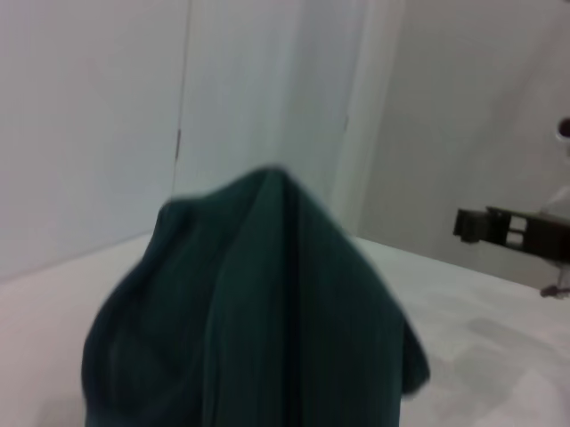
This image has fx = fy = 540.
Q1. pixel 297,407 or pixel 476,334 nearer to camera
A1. Pixel 297,407

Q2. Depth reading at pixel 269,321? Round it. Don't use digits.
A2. Twenty-three centimetres

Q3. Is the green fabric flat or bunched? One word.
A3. Bunched

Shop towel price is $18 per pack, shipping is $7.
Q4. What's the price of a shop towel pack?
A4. A pack of shop towels is $18.

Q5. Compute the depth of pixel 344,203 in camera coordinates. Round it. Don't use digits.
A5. One hundred forty-eight centimetres

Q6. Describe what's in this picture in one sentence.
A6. A dark green piece of fabric is bunched up in front of a white surface and pale panels, with a dark mechanical part at the right edge.

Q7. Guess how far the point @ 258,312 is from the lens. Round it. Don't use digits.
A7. Twenty-three centimetres

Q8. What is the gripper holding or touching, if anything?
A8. I can't tell, because no gripper fingers are clearly visible around the dark green fabric.

